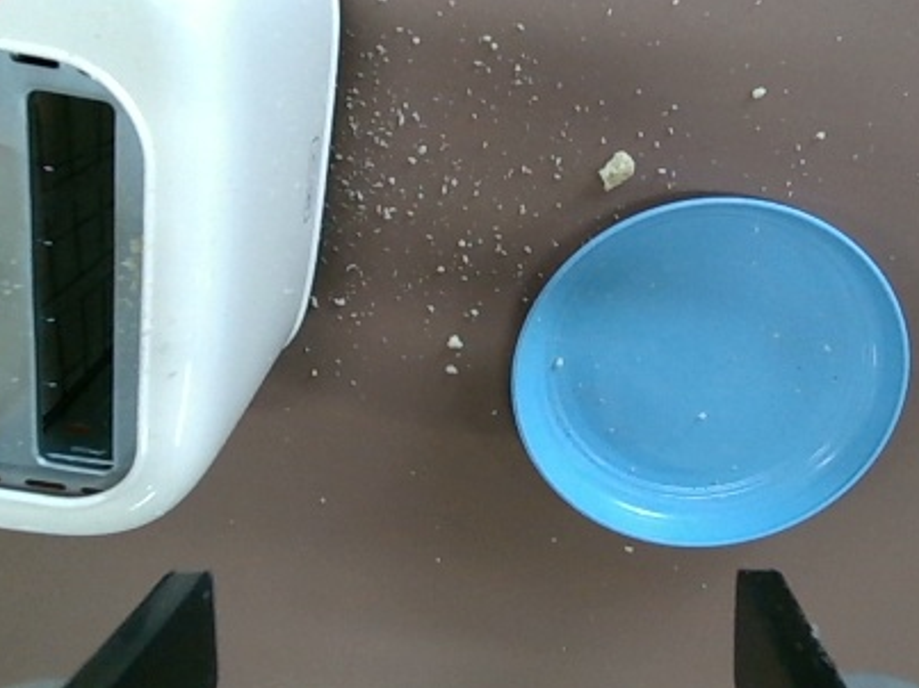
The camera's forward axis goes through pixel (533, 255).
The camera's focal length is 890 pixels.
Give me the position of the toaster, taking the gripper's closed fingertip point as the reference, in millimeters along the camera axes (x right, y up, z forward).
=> (-100, 130, 75)
